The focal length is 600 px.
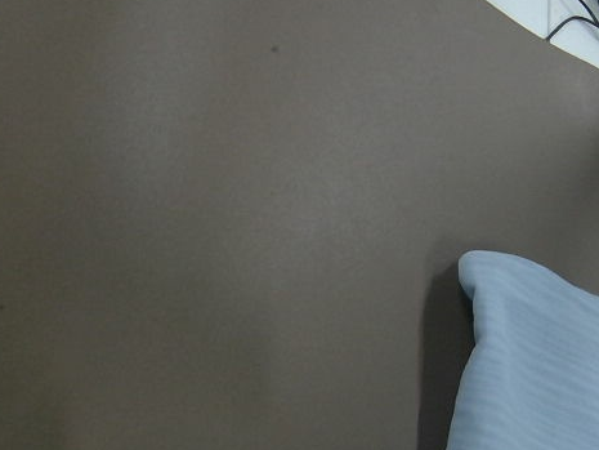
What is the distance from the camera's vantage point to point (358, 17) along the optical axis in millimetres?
304

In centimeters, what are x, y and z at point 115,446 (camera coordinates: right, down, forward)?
(-5.7, 6.9, 18.5)

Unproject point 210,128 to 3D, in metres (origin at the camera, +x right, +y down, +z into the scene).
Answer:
(-0.035, -0.038, 0.241)

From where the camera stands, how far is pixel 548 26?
59.6 centimetres

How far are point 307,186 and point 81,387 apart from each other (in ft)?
0.39

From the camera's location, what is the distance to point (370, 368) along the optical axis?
239 mm

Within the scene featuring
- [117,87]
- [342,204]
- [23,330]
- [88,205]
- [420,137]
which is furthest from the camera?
[420,137]

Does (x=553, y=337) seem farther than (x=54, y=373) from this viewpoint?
Yes

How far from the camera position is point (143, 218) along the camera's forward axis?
0.21 metres

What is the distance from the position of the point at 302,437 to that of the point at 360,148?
130 millimetres

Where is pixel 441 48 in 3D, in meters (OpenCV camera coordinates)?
(0.077, -0.096, 0.329)

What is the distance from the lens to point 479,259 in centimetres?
27.0

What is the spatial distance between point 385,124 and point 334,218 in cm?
6.3

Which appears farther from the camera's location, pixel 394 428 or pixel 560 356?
pixel 560 356

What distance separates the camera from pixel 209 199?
9.05 inches

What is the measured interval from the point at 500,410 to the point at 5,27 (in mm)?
236

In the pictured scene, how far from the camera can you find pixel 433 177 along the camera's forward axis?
29.2cm

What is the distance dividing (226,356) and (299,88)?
12.5cm

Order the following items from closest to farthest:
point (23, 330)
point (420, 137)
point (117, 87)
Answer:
point (23, 330) < point (117, 87) < point (420, 137)

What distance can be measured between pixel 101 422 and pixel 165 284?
50 millimetres

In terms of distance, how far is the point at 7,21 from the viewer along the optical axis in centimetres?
21.5

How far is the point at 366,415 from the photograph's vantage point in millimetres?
231

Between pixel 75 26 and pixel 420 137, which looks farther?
pixel 420 137
